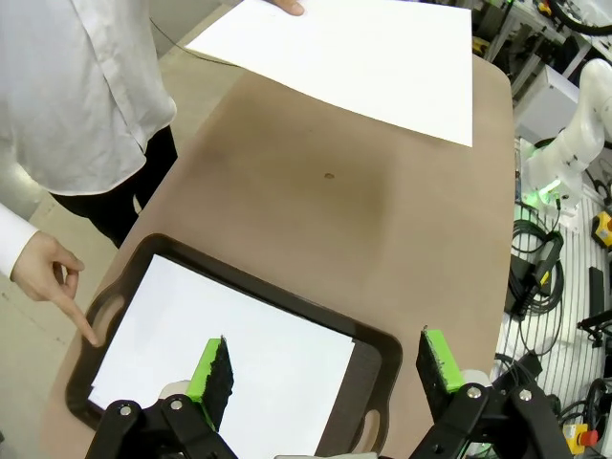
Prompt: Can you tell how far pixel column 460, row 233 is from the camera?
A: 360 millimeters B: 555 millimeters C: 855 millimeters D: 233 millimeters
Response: B

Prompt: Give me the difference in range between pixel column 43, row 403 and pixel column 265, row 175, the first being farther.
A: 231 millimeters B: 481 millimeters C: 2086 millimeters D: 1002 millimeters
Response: B

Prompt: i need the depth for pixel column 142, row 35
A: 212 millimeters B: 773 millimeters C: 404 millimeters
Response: C

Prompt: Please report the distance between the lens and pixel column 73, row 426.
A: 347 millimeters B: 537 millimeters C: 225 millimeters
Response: A

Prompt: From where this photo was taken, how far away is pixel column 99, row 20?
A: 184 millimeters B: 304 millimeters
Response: B

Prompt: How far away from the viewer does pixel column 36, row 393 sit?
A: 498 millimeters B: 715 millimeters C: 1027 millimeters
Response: C

